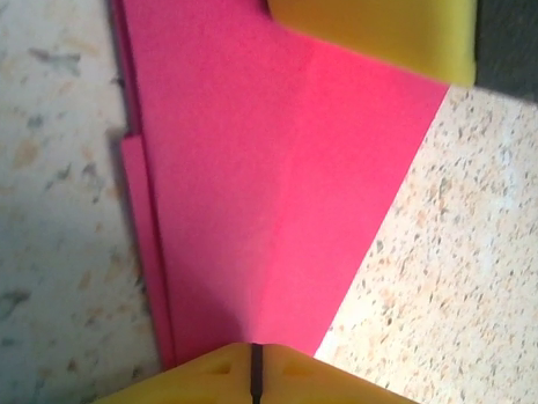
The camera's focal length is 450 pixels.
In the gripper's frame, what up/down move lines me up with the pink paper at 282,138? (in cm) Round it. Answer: up: 4
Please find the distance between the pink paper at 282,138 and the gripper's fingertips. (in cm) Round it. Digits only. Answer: 5
